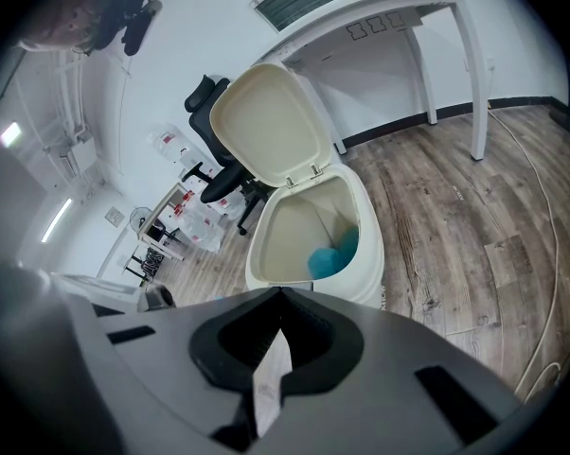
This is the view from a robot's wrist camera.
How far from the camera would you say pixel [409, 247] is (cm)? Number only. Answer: 42.0
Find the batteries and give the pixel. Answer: Batteries not visible
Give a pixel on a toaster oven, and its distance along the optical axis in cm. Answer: No toaster oven visible
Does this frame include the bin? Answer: Yes
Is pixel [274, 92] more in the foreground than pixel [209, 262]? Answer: Yes
